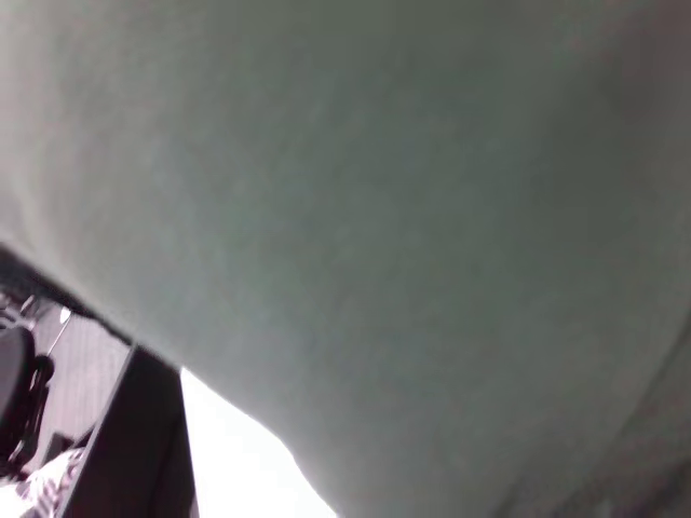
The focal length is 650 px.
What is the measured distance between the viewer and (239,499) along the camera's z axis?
363 mm

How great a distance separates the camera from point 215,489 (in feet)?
1.26

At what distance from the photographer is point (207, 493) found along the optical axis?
385 millimetres
